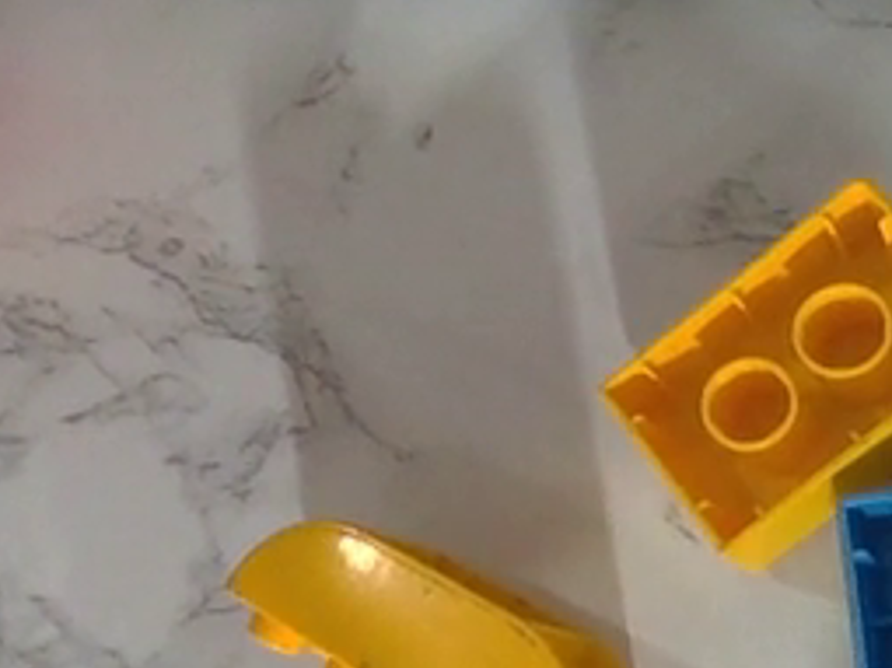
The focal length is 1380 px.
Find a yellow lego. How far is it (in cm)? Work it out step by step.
Pixel: (851, 344)
Edges: (738, 277), (891, 469)
Apparent size = sqrt((891 - 738)^2 + (469 - 277)^2) = 246 px
Real size ≈ 3.4 cm
Distance = focal length * real size / apparent size = 1380 * 3.4 / 246 = 19.1 cm
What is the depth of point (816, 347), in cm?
19.2
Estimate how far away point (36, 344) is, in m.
0.291
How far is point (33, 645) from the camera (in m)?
0.274
